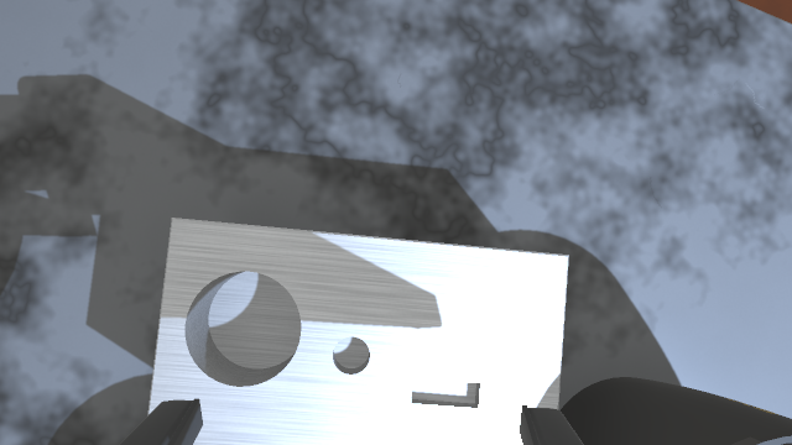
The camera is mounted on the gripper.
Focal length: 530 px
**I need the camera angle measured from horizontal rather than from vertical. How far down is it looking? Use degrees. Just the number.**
85

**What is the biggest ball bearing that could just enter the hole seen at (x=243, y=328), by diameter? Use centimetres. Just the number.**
3.1

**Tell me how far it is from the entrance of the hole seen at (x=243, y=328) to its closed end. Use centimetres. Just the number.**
2.3

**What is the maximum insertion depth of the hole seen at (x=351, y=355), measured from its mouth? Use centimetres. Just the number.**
0.8

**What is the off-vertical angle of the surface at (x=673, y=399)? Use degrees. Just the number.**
3

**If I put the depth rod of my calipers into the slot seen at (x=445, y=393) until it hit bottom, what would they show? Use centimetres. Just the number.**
0.4

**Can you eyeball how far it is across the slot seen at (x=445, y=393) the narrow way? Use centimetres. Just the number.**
0.7

